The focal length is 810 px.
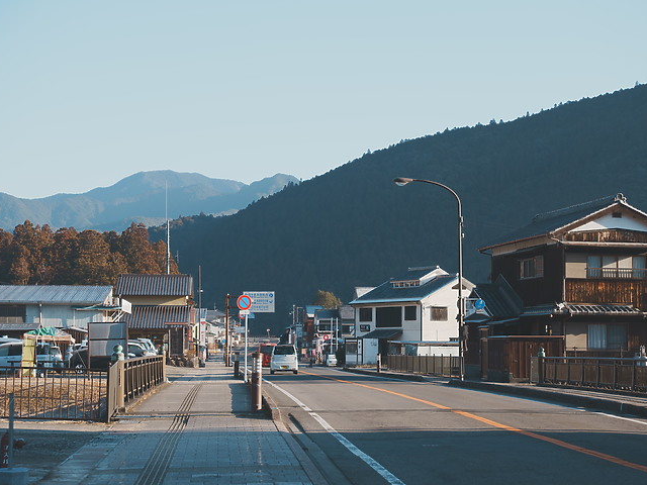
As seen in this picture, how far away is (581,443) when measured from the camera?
43.9ft

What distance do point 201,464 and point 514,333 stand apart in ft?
101

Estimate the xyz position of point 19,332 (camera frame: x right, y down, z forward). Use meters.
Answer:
(-23.61, 7.04, 62.93)

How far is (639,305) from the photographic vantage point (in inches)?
1511

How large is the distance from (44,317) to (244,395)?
4496 cm

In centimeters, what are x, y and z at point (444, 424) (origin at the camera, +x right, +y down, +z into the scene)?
(244, 368, 1622)

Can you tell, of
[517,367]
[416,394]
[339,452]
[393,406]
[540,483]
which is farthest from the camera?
[517,367]

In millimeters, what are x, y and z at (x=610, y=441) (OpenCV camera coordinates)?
(4878, 3381, 13651)

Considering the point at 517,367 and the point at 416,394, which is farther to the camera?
the point at 517,367

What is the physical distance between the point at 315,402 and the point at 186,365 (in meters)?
44.8

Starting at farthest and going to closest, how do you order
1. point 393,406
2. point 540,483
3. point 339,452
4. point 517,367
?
point 517,367, point 393,406, point 339,452, point 540,483

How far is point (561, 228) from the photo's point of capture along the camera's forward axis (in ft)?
122

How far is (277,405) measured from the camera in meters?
21.5

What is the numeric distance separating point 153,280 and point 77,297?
8955 mm

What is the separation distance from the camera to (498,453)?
40.4ft

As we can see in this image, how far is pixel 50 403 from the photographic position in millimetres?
28655

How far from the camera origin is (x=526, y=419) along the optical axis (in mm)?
17197

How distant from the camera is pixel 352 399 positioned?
23.4 m

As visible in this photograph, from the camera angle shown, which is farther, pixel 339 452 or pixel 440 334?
pixel 440 334

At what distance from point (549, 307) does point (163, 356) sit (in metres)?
17.7

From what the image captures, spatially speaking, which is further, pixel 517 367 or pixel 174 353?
pixel 174 353

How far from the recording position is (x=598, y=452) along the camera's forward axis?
40.4 ft

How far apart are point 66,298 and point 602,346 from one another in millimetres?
43958
